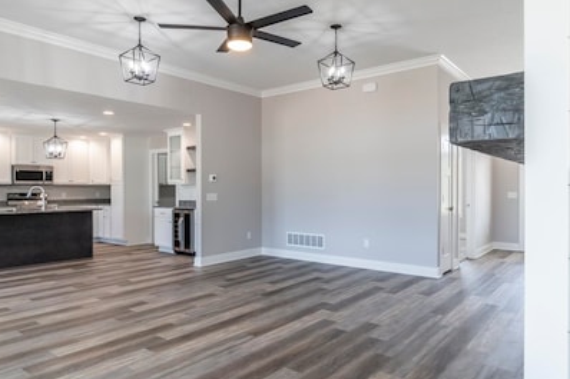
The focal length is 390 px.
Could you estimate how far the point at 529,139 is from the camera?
2.94 feet

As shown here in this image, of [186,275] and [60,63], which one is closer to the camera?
[60,63]

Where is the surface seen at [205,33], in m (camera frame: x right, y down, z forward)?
(-0.91, -1.80, 4.49)

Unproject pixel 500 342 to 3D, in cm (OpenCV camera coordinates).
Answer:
(180, 128, 315)

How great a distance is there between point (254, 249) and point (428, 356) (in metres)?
4.57

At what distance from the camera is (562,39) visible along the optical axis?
86 cm

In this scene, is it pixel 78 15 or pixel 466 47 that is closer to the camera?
pixel 78 15

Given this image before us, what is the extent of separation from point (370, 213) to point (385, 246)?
0.55 meters

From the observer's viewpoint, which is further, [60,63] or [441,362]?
[60,63]

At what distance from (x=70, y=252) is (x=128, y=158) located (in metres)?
2.76

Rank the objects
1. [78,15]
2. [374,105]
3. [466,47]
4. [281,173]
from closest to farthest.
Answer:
[78,15], [466,47], [374,105], [281,173]

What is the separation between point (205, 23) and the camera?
4271 millimetres

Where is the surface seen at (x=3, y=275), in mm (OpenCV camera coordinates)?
(-4080, 1252, 5759)

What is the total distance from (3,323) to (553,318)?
438cm

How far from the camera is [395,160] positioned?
5.61 meters

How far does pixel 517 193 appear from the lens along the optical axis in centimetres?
756

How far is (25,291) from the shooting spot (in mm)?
4868

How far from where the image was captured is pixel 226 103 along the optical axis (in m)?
6.69

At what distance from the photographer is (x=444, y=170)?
5.64 m

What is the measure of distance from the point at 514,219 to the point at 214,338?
22.9 feet

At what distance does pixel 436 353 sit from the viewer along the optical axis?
2953 millimetres

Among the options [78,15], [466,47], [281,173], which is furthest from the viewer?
[281,173]

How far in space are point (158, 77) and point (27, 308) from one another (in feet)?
11.0
